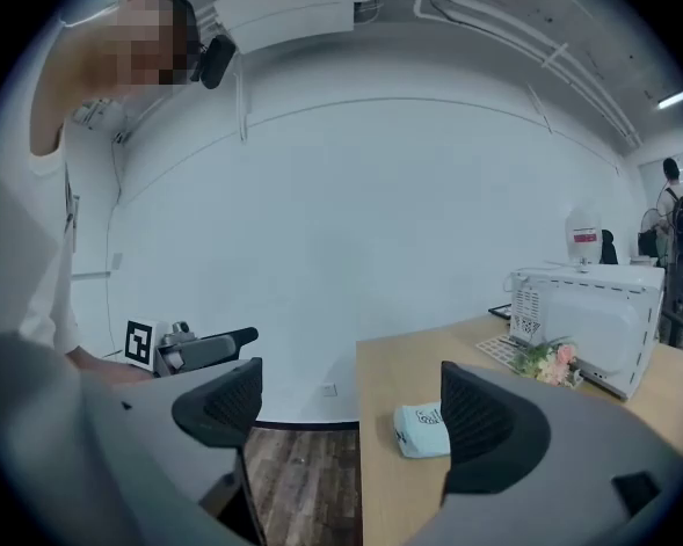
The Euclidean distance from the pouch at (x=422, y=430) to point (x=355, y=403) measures 0.900 metres.
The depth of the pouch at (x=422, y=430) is 0.231 metres.
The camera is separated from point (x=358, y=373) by 0.546 metres.
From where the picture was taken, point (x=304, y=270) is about 0.925 metres away.
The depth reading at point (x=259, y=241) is 0.938 metres.
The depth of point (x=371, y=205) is 0.883 metres.
